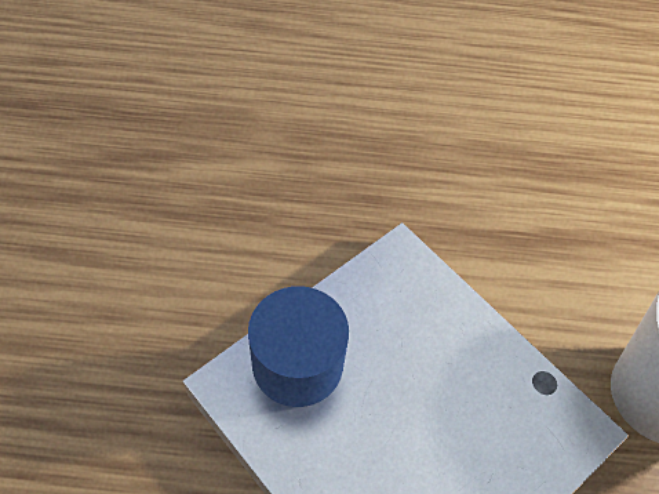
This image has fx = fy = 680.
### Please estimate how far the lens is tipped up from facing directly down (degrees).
32

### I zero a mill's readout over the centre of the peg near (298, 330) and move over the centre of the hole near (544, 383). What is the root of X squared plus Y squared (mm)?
142

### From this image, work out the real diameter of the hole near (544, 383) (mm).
15

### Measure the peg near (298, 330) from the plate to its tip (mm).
44

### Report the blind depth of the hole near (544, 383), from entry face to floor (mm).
13

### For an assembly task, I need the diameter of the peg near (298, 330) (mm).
52

